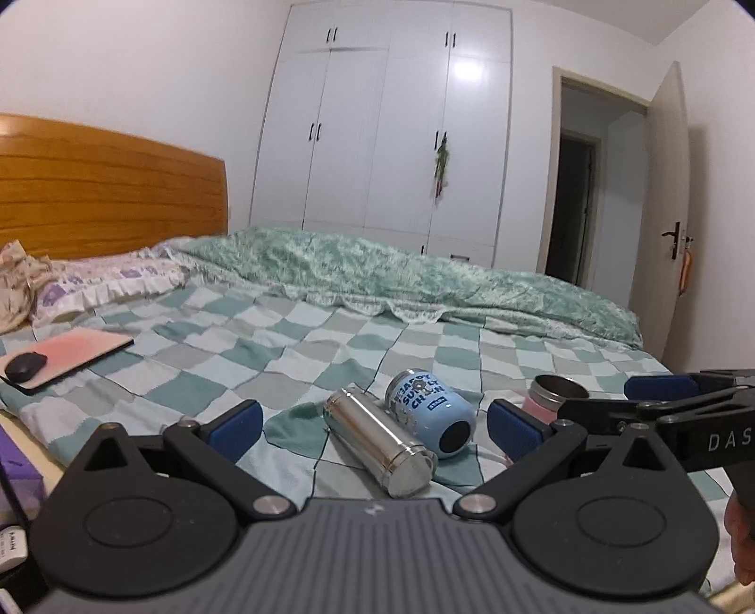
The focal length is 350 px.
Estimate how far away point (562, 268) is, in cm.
346.8
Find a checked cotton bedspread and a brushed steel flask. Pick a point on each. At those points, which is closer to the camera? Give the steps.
Checked cotton bedspread: at (293, 340), depth: about 73.2 cm
Brushed steel flask: at (378, 442), depth: about 34.3 cm
Compare the depths: 34.3 < 73.2
Closer to the camera: brushed steel flask
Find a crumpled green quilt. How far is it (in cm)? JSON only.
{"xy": [425, 274], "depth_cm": 116.0}
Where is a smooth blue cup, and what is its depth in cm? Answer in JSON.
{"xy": [431, 413], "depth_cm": 38.7}
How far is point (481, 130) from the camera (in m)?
1.975
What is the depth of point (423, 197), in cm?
214.3
